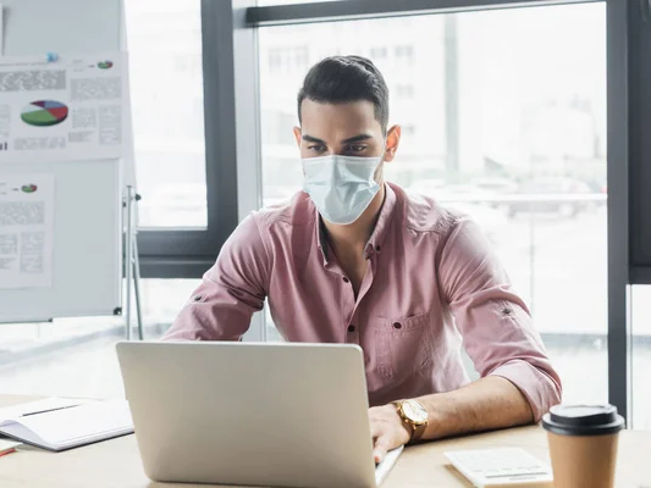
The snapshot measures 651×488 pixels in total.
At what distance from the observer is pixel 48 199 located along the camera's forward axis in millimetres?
2489

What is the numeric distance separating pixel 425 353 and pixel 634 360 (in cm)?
90

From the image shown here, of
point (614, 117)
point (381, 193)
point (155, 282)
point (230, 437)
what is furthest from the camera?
point (155, 282)

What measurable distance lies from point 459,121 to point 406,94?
18 cm

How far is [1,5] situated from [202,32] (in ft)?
1.86

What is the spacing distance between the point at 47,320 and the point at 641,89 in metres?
1.72

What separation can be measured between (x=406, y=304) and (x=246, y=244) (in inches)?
14.8

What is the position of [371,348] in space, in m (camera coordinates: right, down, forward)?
(0.10, 0.22, 1.86)

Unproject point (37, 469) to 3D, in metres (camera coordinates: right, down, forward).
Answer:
(-0.43, 0.34, 1.35)

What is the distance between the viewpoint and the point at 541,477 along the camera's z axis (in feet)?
3.78

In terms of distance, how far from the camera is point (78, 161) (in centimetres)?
248

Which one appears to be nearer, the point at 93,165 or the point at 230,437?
the point at 230,437

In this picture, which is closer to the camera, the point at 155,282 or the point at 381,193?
the point at 381,193

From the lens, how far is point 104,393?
2995mm

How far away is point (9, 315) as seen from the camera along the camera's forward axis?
2.48 metres

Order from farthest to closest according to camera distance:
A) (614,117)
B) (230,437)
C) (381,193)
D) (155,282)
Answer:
(155,282)
(614,117)
(381,193)
(230,437)

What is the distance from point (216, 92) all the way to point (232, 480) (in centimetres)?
169

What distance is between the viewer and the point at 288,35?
277 centimetres

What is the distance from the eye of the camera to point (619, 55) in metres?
2.36

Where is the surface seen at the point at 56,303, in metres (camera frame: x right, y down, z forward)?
(-0.73, 0.16, 2.46)

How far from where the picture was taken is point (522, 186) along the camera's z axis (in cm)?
255

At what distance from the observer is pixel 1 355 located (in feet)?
9.95

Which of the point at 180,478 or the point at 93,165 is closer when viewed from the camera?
the point at 180,478
